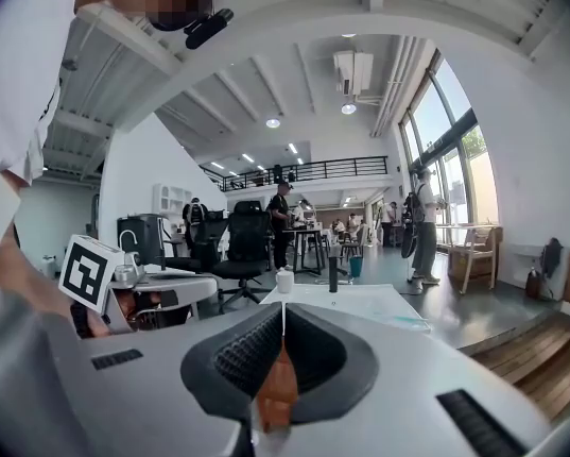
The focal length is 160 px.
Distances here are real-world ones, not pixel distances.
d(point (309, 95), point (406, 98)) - 387 cm.
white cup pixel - (282, 282)
